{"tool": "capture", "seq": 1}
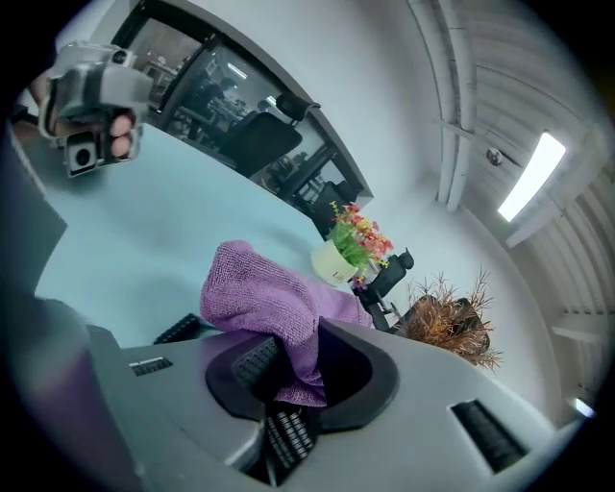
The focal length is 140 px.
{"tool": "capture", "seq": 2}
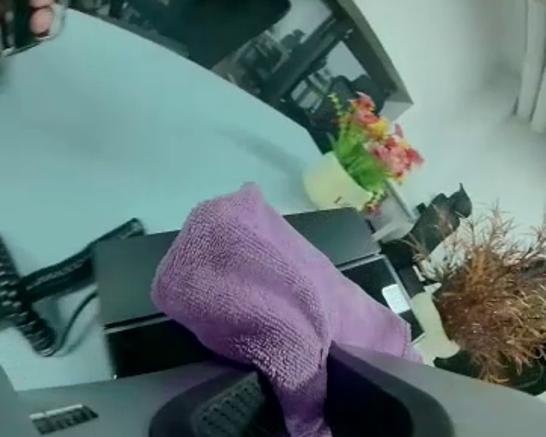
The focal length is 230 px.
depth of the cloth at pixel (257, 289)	8cm
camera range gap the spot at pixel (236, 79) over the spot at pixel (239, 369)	168cm
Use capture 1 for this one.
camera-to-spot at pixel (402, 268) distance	168cm
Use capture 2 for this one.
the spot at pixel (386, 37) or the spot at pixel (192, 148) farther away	the spot at pixel (386, 37)
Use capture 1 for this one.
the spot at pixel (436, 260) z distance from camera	206cm
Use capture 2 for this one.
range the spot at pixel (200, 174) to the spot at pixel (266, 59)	189cm
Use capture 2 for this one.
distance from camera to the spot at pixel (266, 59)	168cm
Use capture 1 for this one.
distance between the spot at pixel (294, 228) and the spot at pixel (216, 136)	145cm
